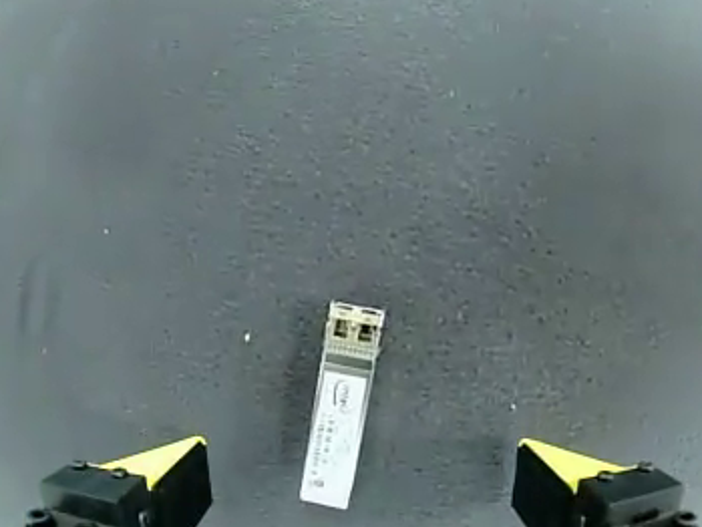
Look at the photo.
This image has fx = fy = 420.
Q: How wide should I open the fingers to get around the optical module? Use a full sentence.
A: From the image, the width of the optical module is estimated at 1.4 centimeters.
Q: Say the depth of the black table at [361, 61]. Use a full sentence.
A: The black table appears at a camera distance of 11.4 centimeters.
